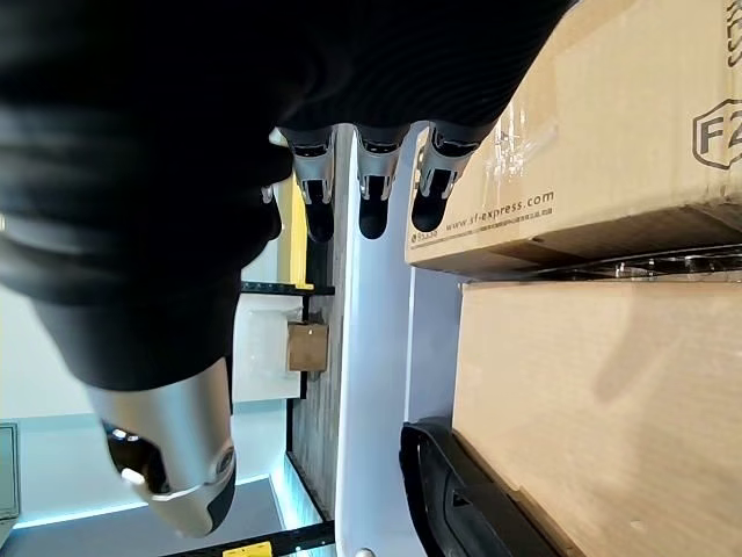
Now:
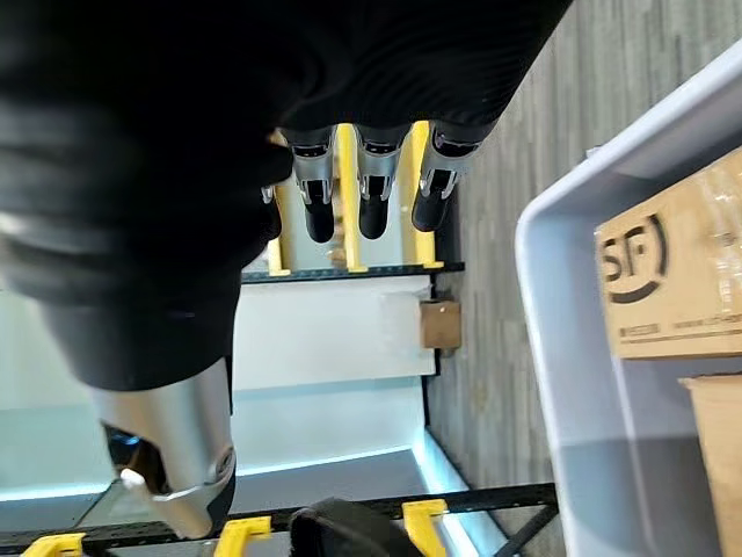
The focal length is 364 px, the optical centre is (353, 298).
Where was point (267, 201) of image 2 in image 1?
on the gripper
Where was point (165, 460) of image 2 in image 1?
on the gripper
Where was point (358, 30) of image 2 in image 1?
on the gripper
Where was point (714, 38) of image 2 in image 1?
hidden
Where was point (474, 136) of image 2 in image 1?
on the gripper
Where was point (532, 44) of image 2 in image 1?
on the gripper
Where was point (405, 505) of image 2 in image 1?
[230, 549]
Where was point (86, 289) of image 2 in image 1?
on the gripper
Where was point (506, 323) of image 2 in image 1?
hidden
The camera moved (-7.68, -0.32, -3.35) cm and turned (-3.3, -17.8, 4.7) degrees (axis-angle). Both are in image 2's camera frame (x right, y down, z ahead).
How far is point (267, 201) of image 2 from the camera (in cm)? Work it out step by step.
Same point in image 1: it moves with the camera, so can't triangulate
Depth ≈ 7.3 cm
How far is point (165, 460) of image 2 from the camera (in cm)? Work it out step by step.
Same point in image 1: it moves with the camera, so can't triangulate
Depth ≈ 9.2 cm
